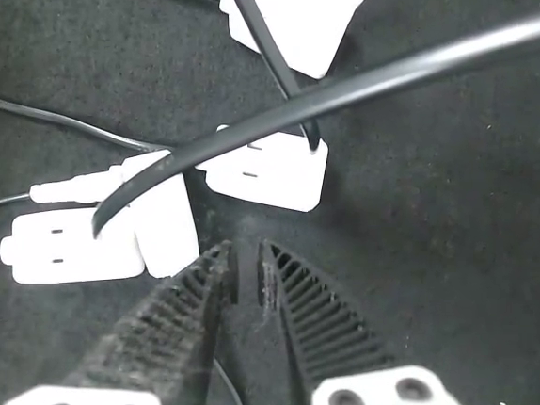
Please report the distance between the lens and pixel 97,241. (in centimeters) about 16.5 cm
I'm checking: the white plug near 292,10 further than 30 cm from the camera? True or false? false
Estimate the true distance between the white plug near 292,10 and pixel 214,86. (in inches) about 1.9 in
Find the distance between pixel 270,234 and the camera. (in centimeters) about 19.1 cm
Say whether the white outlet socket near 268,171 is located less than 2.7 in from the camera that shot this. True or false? false
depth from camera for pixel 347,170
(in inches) about 7.6 in
